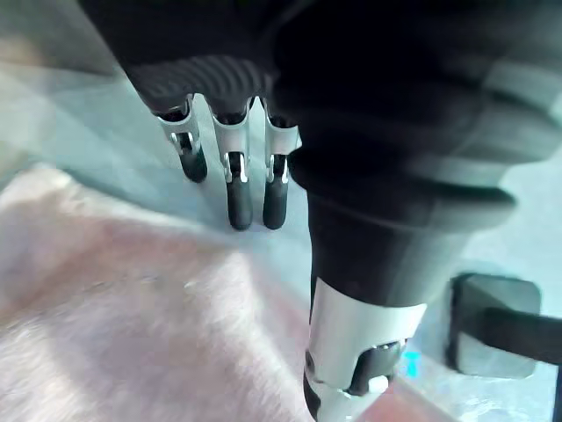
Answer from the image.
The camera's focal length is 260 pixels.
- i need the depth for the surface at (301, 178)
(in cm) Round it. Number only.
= 7
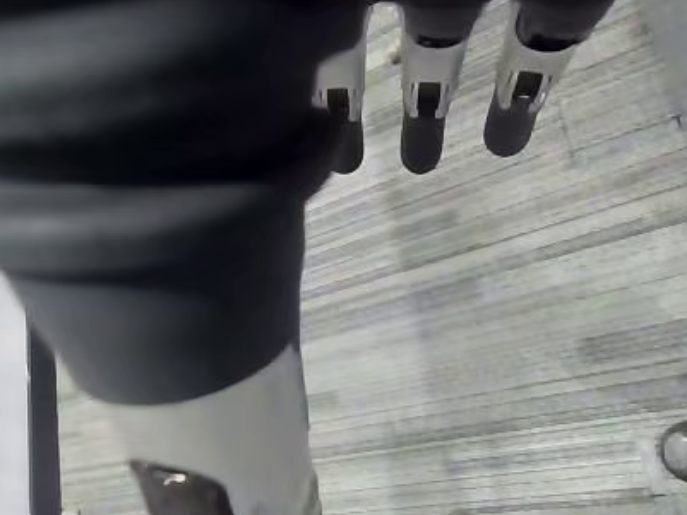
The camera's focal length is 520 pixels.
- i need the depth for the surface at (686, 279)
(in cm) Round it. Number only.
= 56
